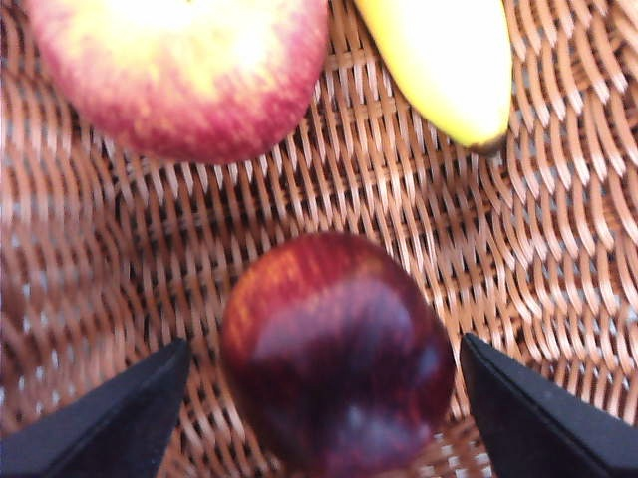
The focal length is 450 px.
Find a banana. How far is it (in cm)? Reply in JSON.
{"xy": [439, 60], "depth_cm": 13.0}
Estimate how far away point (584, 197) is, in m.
0.14
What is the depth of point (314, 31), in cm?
10.8
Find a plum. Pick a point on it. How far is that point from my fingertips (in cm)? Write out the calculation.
Where the fingertips would meet: pixel (330, 348), depth ≈ 12.3 cm
Plum: pixel (333, 348), depth ≈ 10.0 cm
Ahead = object depth − fingertip depth = 10.0 − 12.3 = -2.3 cm
Right of the fingertips ≈ 0.1 cm
Down from the fingertips ≈ -0.6 cm
Straight-line distance = √(ahead² + right² + down²) = √((-2.3)² + 0.1² + (-0.6)²) = 2.4 cm
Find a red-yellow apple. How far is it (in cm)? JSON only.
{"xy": [179, 70], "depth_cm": 9.4}
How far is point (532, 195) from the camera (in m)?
0.15
